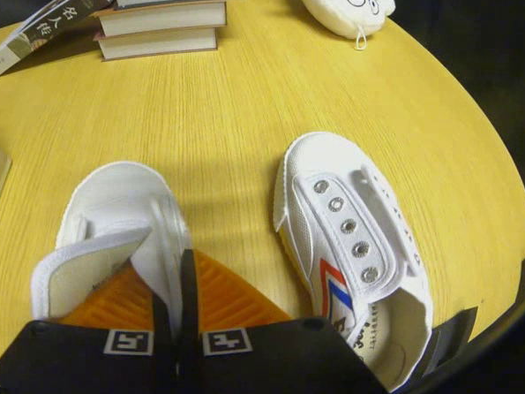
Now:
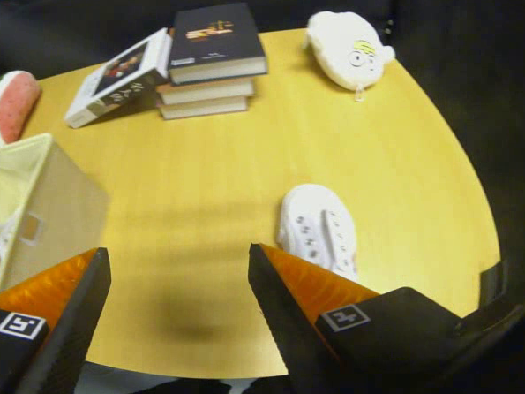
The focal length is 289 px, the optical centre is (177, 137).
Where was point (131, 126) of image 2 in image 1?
[60, 69]
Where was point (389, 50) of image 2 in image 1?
[390, 1]
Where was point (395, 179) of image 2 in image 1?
[424, 138]
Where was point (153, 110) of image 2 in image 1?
[93, 51]
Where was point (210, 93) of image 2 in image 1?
[166, 20]
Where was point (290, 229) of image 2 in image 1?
[301, 196]
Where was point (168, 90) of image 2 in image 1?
[111, 15]
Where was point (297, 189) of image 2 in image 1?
[306, 139]
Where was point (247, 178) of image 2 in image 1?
[217, 130]
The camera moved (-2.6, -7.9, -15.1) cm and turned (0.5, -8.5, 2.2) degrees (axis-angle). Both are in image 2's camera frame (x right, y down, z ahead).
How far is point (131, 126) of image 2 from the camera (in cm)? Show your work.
In image 1: (60, 69)
Lens distortion: too large to triangulate
Estimated depth ≈ 57.4 cm
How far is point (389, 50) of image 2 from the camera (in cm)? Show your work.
In image 1: (390, 1)
Lens distortion: too large to triangulate
Estimated depth ≈ 42.7 cm
